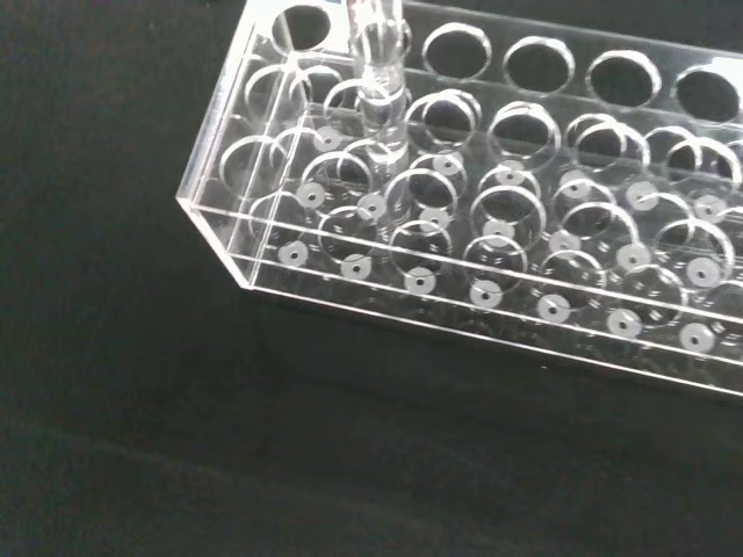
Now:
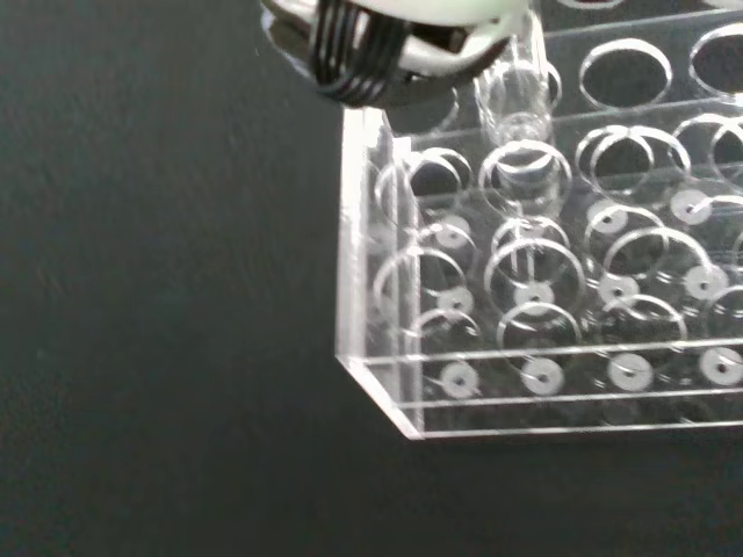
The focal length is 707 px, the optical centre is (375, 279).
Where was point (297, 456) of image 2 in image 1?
[148, 280]
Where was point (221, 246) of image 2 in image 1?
[130, 90]
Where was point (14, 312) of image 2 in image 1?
out of view
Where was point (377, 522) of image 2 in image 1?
[196, 344]
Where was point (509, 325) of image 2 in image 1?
[342, 221]
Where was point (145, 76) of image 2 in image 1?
out of view
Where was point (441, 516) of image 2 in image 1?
[247, 351]
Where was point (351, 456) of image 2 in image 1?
[191, 291]
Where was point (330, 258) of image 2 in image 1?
hidden
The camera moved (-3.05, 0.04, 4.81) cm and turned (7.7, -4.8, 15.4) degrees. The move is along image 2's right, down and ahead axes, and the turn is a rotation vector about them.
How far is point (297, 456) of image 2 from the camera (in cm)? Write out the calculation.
Match in image 1: (148, 280)
Lens distortion: small
Without the rotation = (148, 280) rotated by (-7.7, 4.8, -15.4) degrees = (229, 426)
Shift in x = 229 - 297 = -68 px
Pixels from centre = 229 - 375 = -146 px
Depth = (focal length * move right - pixels from centre * move ahead) / shift = (707 * (-3.05) - (-146) * 4.81) / (-68) = (-2156.35 - (-702.26)) / (-68) = -1454.09 / (-68) = 21.4 cm
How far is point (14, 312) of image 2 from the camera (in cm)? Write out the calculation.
Match in image 1: out of view, so can't triangulate
Estimated depth: about 26.7 cm
